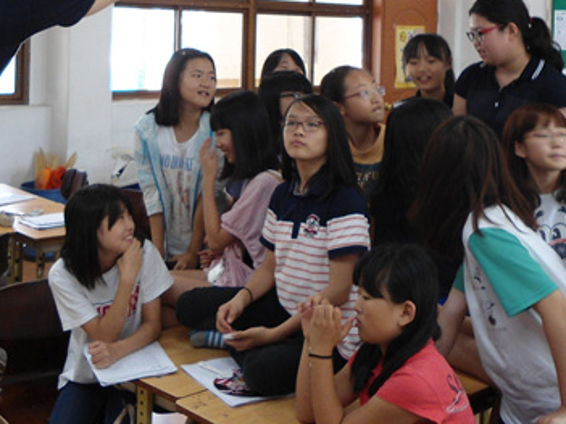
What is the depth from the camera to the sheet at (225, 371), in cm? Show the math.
Edge pixels: (181, 367), (267, 397)
Physical size across the line of sight ≈ 23.2 cm
Size in the image = sqrt((267 - 181)^2 + (397 - 367)^2) = 91 px
Focal length ≈ 970 px
Distance = focal length * physical size / size in the image = 970 * 23.2 / 91 = 247.3 cm
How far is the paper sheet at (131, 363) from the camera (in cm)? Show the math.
Edge pixels: (91, 368), (171, 359)
Physical size across the line of sight ≈ 21.3 cm
Size in the image = sqrt((171 - 91)^2 + (368 - 359)^2) = 81 px
Distance = focal length * physical size / size in the image = 970 * 21.3 / 81 = 255.1 cm
